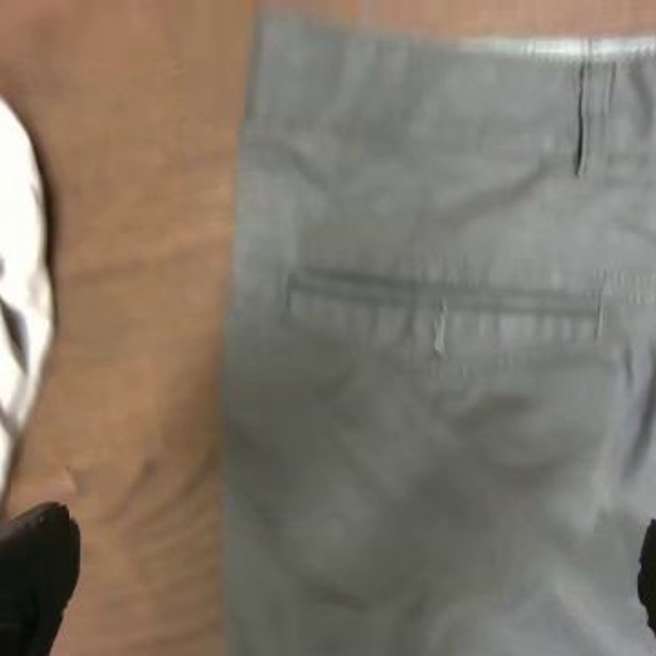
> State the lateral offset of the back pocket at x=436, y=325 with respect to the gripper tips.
Right: 3.2 cm
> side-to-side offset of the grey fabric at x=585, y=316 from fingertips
Right: 9.4 cm
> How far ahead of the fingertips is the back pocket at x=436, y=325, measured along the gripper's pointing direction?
15.9 cm
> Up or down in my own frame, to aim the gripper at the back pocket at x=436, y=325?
Down
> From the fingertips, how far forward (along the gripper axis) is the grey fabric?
15.6 cm
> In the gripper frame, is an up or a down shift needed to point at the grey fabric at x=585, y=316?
Down
